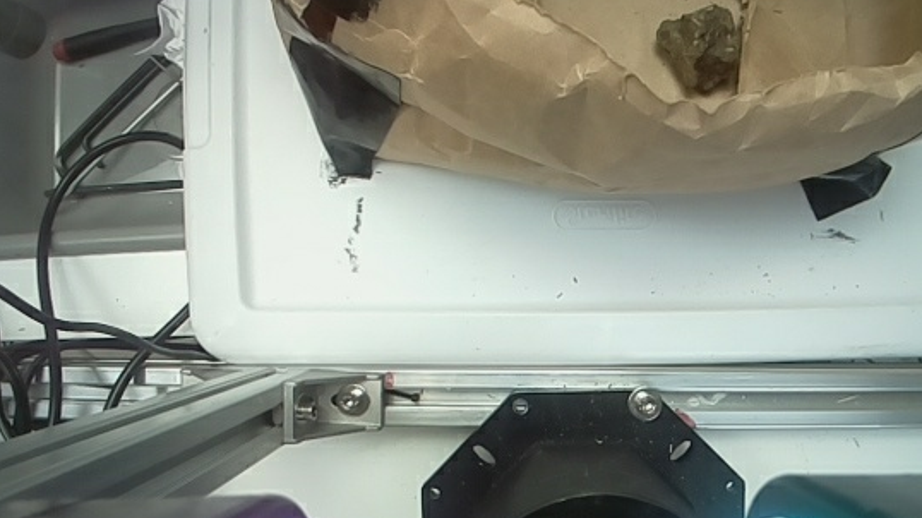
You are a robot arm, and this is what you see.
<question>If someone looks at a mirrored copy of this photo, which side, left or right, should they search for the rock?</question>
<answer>left</answer>
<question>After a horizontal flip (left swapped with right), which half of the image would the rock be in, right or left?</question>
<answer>left</answer>
